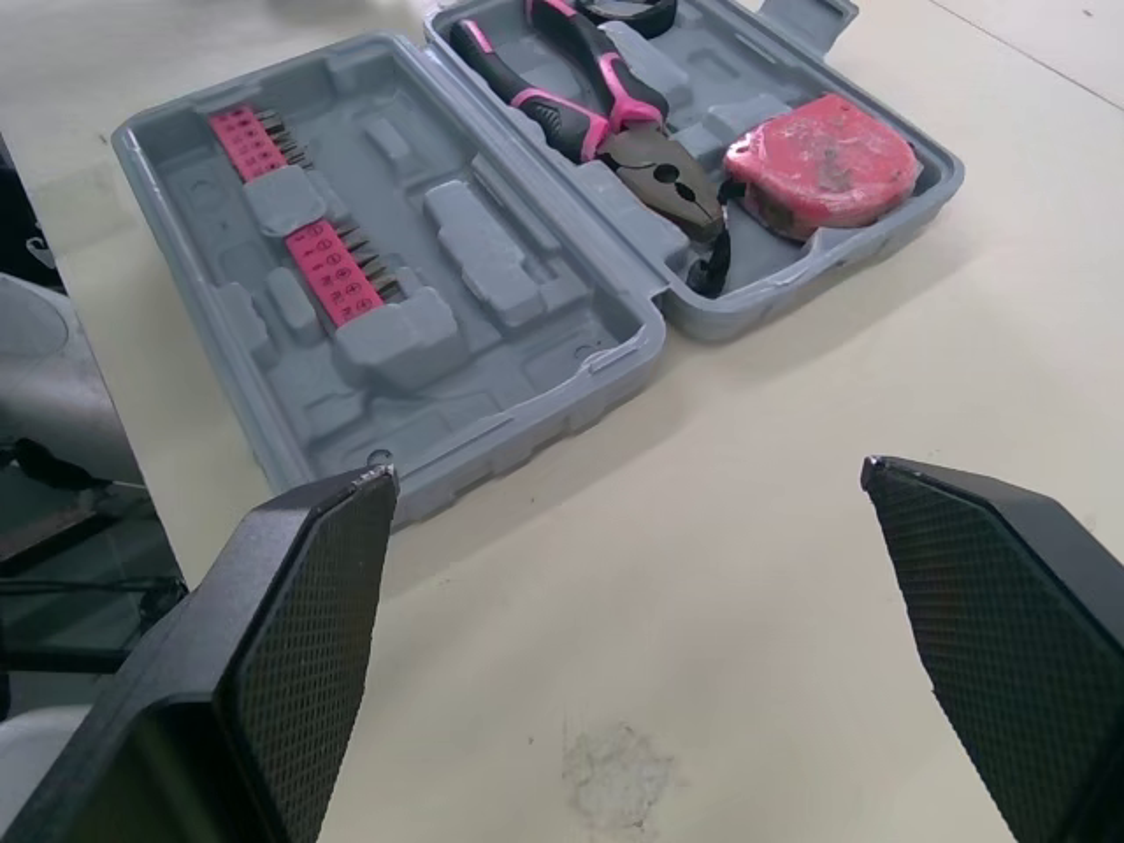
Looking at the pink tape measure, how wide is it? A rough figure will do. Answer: About 6 cm.
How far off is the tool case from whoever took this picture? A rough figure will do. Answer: About 22 cm.
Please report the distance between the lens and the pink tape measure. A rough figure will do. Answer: About 24 cm.
